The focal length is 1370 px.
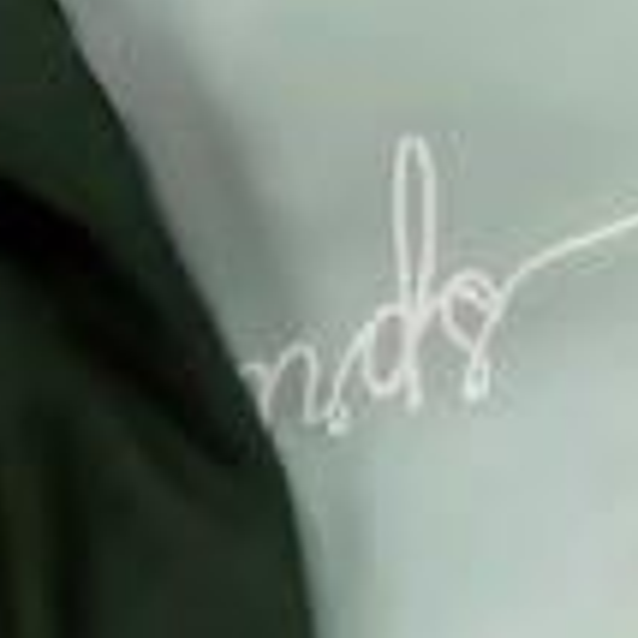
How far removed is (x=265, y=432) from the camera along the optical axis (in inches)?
10.74

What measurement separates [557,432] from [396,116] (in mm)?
64

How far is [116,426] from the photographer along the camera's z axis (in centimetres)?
27.3

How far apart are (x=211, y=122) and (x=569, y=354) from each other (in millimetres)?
81

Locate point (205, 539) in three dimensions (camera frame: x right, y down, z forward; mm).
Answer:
(-23, 44, 272)

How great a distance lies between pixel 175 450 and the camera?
0.896 feet

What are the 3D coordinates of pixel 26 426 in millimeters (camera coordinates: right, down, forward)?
(-59, 22, 274)

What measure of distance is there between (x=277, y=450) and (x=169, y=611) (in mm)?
40

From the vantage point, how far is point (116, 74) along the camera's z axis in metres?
0.273

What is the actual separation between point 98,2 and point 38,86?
0.020m

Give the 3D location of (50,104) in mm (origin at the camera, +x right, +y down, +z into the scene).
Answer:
(-52, -41, 269)

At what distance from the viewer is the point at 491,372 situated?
0.249m

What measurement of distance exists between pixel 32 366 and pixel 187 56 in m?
0.068

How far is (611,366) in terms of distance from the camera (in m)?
0.240

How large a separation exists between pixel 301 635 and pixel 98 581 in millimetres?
44

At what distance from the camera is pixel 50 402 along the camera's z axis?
27.4 centimetres

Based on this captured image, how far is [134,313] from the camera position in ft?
0.892

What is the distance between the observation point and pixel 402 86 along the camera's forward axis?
0.247 metres
